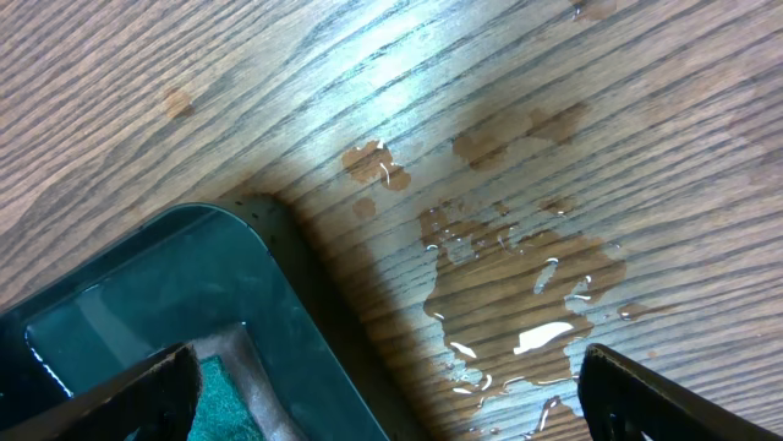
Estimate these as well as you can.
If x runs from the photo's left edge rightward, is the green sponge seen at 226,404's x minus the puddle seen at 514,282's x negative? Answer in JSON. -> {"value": "yes"}
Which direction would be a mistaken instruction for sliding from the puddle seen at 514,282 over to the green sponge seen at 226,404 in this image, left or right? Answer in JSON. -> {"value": "right"}
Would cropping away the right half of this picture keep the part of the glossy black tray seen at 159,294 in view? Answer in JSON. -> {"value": "yes"}
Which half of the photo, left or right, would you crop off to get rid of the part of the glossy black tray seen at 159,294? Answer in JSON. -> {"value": "left"}
